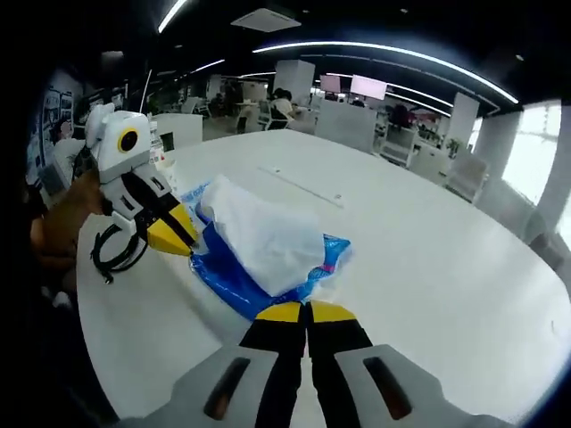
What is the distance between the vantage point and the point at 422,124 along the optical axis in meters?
3.67

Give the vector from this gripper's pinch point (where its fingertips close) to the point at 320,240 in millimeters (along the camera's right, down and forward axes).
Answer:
(2, -39, 10)

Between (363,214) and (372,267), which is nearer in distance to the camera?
(372,267)

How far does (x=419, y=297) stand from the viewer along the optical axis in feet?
0.80

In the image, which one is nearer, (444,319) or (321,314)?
(321,314)

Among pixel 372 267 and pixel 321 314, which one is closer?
pixel 321 314

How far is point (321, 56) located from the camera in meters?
3.40

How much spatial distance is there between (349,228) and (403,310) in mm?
192

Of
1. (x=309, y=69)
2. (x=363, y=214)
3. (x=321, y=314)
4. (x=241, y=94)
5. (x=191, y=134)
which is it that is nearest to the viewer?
(x=321, y=314)

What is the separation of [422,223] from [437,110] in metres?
5.12

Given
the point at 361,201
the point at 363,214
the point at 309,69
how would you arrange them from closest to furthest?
the point at 363,214 < the point at 361,201 < the point at 309,69

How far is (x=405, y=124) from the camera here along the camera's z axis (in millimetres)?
2389

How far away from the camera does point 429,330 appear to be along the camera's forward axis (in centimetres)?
19.4

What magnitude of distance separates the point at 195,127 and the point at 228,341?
243.8 cm

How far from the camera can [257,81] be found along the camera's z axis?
4.06m

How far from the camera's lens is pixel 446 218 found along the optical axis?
1.569 ft

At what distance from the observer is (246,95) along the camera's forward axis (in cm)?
421.4

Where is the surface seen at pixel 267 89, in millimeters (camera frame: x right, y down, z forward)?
(-940, -3458, 4199)

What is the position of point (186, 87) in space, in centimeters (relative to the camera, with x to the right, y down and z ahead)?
(-303.0, -339.6, 336.9)

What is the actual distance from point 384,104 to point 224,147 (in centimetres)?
383.4

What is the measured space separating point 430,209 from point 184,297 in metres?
0.65

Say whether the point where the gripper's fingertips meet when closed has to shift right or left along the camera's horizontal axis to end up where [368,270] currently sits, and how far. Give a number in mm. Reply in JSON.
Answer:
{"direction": "right", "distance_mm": 97}

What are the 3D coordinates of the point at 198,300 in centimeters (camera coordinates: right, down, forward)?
(-13.4, 10.6, 20.2)

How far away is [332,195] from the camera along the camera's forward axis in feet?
1.54

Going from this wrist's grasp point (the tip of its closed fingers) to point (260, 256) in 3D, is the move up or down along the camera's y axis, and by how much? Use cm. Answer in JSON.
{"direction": "up", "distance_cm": 2.9}

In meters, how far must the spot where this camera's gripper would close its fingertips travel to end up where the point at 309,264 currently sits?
0.02

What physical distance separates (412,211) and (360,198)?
0.16 m
